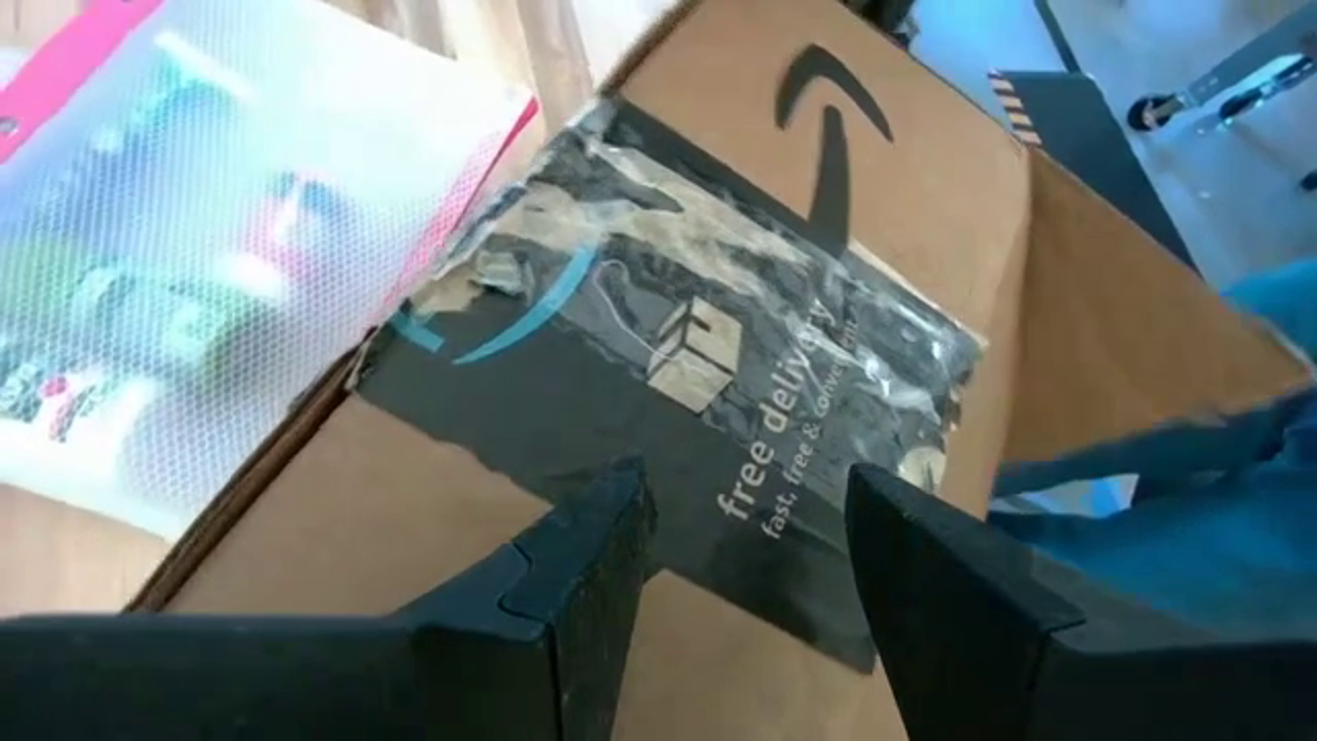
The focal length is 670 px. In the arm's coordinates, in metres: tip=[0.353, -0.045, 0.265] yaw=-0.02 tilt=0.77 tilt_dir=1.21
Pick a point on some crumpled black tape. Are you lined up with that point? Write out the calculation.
Crumpled black tape: at (700, 412)
Where the gripper would land, going straight down: (709, 500)
Offset right in the picture ≈ -0.001 m
Offset up in the picture ≈ 0.016 m
Picture right, in the arm's axes = (cos(yaw), sin(yaw)) = (cos(-0.02), sin(-0.02)) = (1.000, -0.020)
Picture up, in the arm's axes = (-sin(yaw), cos(yaw)) = (0.020, 1.000)
Move = offset right · picture right + offset up · picture up = -0.001 · (1.000, -0.020) + 0.016 · (0.020, 1.000) = (-0.001, 0.016) m
New position = tip + move = (0.353, -0.045) + (-0.001, 0.016) = (0.352, -0.029) m
Distance to move = √((-0.001)² + 0.016²) = 0.016 m
Lined up (within 0.02 m)? 0.016 < 0.02, so yes
